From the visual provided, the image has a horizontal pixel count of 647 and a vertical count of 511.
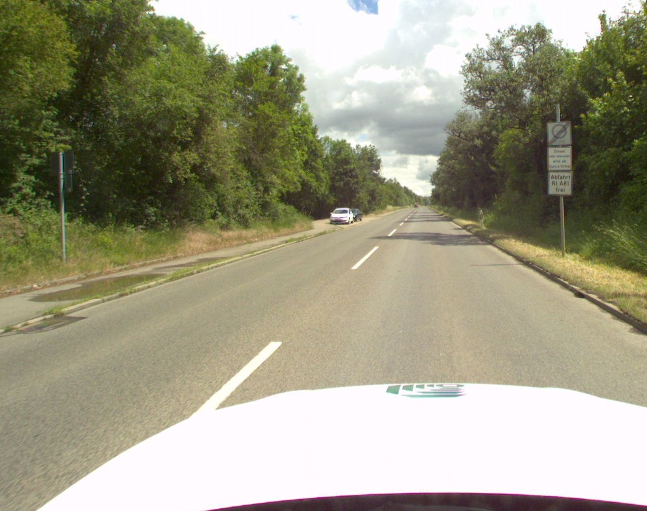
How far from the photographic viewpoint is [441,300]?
289 inches

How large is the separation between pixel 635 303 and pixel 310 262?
9.27 metres

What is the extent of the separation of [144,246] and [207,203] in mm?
6849

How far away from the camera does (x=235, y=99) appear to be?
2470 cm

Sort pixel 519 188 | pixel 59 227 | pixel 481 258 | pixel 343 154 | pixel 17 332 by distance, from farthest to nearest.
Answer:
pixel 343 154, pixel 519 188, pixel 59 227, pixel 481 258, pixel 17 332

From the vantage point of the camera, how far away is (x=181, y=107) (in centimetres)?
1713

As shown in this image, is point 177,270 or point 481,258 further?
point 177,270

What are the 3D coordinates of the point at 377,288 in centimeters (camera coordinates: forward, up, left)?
(877, -57, -104)

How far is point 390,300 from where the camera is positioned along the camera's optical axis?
25.2 feet

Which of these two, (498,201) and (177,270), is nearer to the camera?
(177,270)

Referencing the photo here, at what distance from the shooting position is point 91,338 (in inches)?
276

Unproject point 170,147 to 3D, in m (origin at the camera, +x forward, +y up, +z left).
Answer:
(19.34, 4.12, 5.58)

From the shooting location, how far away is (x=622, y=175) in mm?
14173

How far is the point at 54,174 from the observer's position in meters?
16.9

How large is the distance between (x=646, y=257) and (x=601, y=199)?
8.69m

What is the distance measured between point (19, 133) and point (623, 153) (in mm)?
17124

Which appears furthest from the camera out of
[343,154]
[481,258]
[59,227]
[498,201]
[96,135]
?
[343,154]

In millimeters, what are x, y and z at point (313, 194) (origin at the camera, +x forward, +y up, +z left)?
(71271, 8864, 915)

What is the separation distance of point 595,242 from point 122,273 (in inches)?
520

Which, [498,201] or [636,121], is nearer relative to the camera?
[636,121]

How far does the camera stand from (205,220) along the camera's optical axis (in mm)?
23606

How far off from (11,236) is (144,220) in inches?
221

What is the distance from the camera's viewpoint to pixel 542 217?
20618 mm
